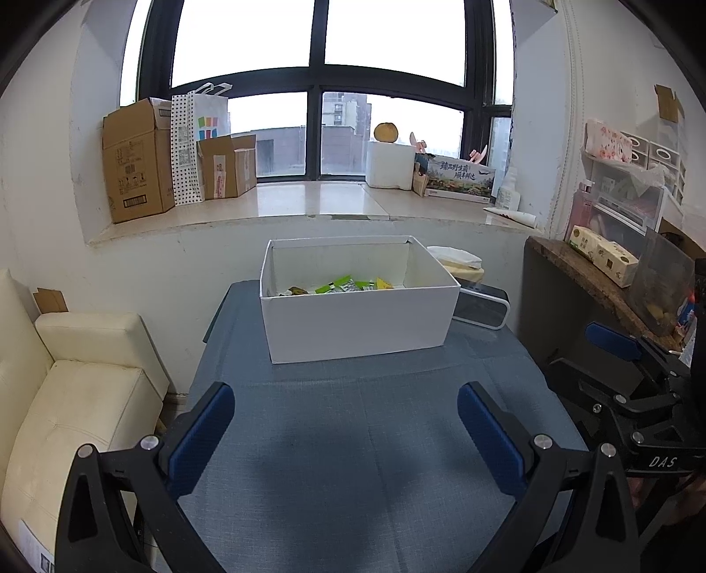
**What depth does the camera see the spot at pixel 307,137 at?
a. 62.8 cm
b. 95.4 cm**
b

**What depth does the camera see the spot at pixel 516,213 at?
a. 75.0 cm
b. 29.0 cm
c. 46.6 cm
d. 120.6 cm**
a

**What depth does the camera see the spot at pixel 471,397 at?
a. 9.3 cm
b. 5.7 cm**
a

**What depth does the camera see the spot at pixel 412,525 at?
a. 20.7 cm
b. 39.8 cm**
a

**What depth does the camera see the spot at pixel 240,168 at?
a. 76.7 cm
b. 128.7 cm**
a

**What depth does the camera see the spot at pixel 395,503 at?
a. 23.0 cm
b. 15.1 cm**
a

